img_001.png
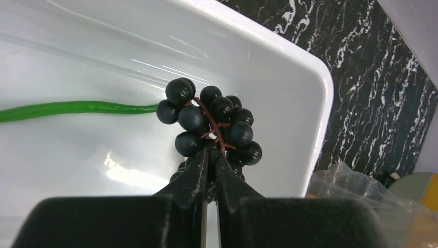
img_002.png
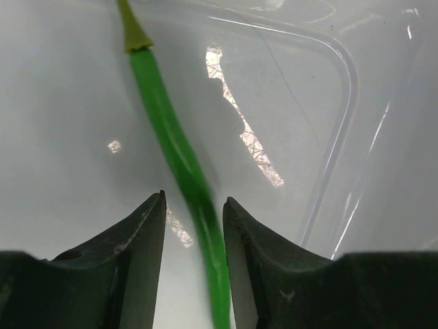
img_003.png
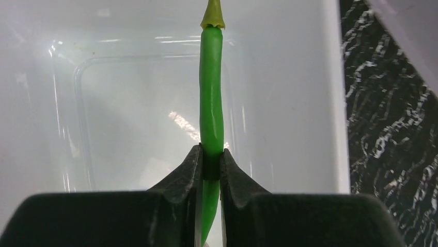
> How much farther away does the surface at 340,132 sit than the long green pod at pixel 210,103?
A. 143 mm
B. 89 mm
B
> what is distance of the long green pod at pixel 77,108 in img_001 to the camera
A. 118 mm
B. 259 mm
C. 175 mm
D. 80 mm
B
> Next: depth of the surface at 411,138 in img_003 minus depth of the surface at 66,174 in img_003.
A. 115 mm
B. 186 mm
B
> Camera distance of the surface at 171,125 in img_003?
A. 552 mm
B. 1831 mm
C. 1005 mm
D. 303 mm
D
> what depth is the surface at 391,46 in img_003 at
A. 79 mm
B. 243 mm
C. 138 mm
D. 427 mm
D
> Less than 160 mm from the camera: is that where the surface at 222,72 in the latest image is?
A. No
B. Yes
A
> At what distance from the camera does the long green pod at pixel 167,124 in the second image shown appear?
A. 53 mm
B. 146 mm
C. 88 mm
B
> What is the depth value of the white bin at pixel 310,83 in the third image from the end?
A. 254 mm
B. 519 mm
A
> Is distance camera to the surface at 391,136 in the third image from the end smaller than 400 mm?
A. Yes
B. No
B
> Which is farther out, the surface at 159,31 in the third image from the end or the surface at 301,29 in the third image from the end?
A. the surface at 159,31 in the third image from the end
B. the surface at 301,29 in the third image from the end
B
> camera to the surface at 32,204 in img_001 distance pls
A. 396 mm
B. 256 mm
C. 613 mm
B
